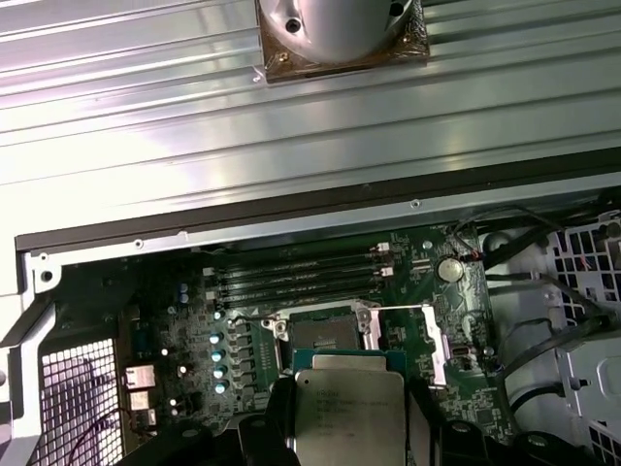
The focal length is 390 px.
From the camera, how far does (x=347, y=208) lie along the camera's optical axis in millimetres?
186

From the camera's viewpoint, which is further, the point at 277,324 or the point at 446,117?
the point at 446,117

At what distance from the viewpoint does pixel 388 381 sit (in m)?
0.148

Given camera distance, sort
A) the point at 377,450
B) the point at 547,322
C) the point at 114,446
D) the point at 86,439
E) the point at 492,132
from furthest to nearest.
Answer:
the point at 492,132
the point at 547,322
the point at 114,446
the point at 86,439
the point at 377,450

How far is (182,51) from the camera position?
1.261ft

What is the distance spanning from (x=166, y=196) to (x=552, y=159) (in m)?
0.314

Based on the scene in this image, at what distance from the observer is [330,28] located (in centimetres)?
32.6

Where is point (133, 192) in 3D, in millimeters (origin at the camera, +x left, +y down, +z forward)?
(170, -46, 371)

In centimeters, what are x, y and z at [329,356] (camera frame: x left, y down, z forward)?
(-0.9, 4.8, 15.8)

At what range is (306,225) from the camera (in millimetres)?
187

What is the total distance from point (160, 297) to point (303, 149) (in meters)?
0.188

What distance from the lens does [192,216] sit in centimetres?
19.0

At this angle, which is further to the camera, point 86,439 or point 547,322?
point 547,322

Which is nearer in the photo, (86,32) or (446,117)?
(446,117)

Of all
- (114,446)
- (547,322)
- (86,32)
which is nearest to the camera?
(114,446)

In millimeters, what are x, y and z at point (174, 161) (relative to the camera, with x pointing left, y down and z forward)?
(131, -77, 373)

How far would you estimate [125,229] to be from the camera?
191mm

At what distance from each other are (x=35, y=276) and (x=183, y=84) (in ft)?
0.837

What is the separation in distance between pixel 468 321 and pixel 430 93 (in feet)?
0.700

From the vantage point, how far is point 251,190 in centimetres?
36.3

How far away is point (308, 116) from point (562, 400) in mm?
334

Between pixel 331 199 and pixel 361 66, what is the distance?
235 millimetres

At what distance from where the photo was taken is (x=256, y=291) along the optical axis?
0.333m
